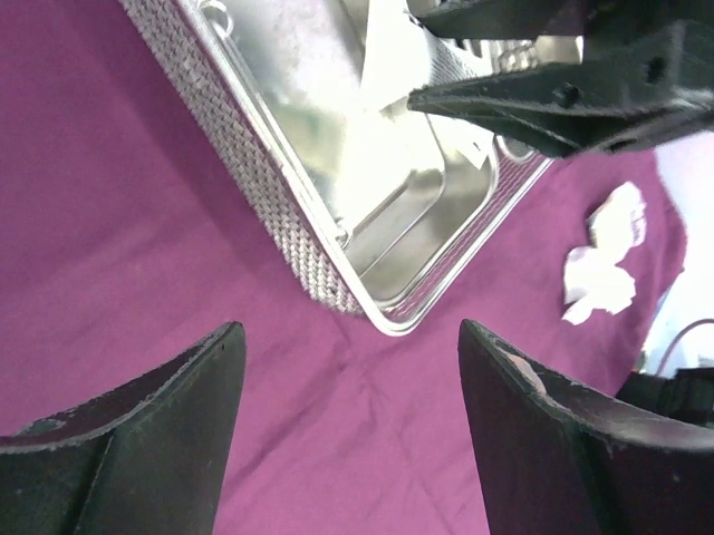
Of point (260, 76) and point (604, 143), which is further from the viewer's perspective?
point (260, 76)

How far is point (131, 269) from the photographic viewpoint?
0.240m

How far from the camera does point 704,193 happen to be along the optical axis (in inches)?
27.63

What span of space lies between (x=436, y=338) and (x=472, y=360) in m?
0.270

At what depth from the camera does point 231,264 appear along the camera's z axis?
0.275 meters

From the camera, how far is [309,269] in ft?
0.893

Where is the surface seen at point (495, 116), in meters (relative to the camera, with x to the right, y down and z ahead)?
(0.063, -0.068, 0.217)

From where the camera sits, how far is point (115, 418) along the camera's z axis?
0.250 ft

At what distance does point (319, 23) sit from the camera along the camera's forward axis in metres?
0.296

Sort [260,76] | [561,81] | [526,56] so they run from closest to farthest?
1. [561,81]
2. [260,76]
3. [526,56]

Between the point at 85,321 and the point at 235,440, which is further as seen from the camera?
the point at 235,440

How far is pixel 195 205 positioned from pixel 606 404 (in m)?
0.226

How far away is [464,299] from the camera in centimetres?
41.3

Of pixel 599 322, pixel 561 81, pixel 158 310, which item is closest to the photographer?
pixel 561 81

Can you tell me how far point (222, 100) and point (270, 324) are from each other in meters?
0.135

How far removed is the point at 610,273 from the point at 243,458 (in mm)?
423

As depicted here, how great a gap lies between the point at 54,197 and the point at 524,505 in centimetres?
22.5

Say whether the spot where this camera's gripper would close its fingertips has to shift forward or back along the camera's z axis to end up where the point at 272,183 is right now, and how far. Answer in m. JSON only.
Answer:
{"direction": "forward", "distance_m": 0.084}

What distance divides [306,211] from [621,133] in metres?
0.131

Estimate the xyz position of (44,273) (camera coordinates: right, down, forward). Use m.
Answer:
(-0.142, 0.003, 0.216)

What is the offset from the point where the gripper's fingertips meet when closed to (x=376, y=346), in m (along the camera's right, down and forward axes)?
(0.016, 0.038, 0.201)

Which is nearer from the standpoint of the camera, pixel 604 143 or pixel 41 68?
pixel 604 143

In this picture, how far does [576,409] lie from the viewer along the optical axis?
0.261 feet

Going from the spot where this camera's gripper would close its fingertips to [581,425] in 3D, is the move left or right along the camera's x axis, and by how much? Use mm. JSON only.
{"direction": "right", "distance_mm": 35}

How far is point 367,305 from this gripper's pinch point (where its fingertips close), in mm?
102

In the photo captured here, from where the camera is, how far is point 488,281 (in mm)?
434

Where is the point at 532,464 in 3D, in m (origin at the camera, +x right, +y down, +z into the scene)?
(0.031, 0.035, 0.086)
